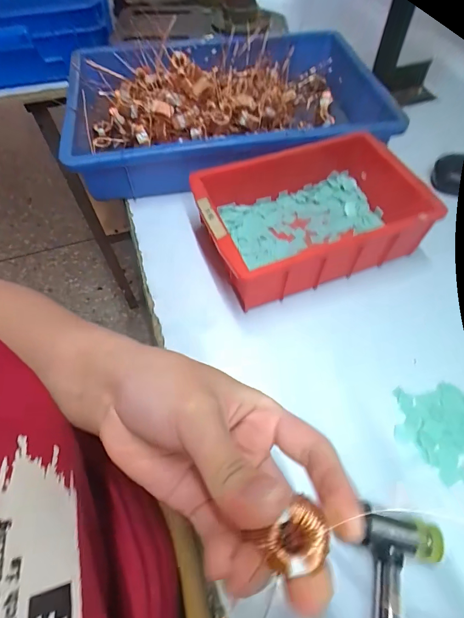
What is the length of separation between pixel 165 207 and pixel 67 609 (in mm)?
342

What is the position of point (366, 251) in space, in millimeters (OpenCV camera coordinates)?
(120, -51, 302)

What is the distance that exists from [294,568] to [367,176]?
0.355 m

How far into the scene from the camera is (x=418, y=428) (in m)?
0.256

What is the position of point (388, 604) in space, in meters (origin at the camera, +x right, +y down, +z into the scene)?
(0.090, 0.170, 0.195)

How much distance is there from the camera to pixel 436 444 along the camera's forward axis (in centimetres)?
24.9

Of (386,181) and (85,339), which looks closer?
(85,339)

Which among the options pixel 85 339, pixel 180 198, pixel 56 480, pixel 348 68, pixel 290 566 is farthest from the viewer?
pixel 348 68

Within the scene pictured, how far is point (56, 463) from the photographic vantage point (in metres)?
0.163

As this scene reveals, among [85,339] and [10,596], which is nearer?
[10,596]

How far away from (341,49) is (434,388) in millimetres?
454

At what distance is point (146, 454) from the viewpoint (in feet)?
0.523

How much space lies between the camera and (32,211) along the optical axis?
56.33 inches

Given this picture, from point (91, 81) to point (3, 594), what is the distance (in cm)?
45.3

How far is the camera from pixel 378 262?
1.073ft

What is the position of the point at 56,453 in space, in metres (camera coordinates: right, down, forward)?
(-0.086, 0.071, 0.166)

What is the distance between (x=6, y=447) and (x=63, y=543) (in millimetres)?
49

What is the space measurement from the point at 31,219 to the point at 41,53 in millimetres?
1022

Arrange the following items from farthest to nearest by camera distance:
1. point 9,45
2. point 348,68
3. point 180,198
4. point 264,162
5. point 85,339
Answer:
point 9,45
point 348,68
point 180,198
point 264,162
point 85,339

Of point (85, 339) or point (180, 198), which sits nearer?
point (85, 339)

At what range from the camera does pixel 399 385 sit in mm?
274

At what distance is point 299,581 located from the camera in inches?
4.31

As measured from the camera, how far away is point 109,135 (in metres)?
0.420
